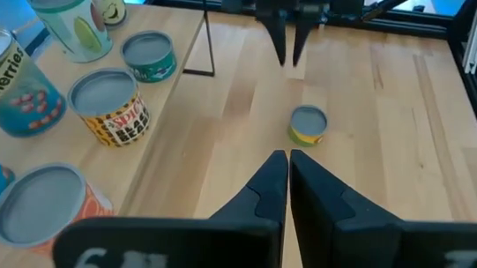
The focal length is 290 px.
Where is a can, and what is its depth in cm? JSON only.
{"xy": [308, 123], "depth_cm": 47.5}
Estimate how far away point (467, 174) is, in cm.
46.3
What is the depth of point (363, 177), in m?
0.454
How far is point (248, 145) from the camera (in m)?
0.486
